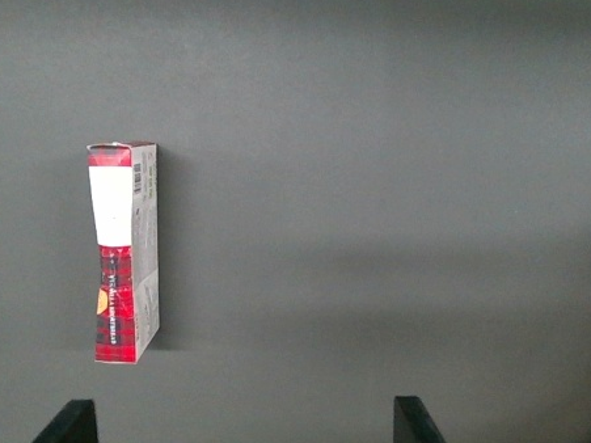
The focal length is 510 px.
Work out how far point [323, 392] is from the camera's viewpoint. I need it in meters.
It's about 0.581 m away.

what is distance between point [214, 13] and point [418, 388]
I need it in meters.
It comes to 0.467 m.

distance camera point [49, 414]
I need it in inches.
About 23.0 in from the camera.

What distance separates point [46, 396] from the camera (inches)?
Depth: 22.5 in.

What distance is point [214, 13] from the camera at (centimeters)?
50.6 cm.

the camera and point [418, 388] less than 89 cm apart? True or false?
true

